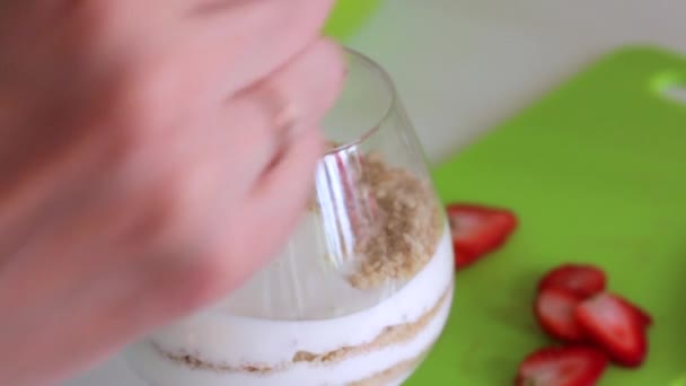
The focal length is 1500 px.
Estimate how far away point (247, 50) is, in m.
0.369
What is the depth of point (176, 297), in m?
0.363
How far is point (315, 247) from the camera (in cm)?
49.0
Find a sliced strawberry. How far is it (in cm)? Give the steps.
Pixel: (614, 327)
Opposite edges: (587, 299), (644, 359)
Span in the image = sqrt((644 - 587)^2 + (359 - 299)^2) = 83 px
Actual span: about 3.2 cm
Distance = focal length * actual span / span in the image = 1500 * 3.2 / 83 = 57.8 cm
